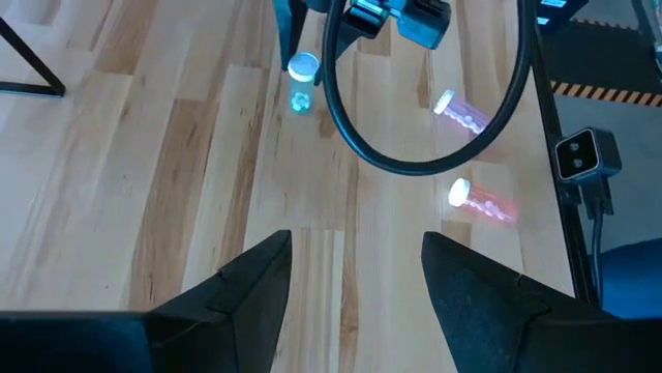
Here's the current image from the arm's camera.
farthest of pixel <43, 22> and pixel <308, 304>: Pixel <43, 22>.
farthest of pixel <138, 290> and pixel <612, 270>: Pixel <612, 270>.
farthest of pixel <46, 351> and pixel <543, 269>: Pixel <543, 269>.
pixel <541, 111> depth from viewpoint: 391 millimeters.
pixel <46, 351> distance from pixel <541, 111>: 464 millimeters.
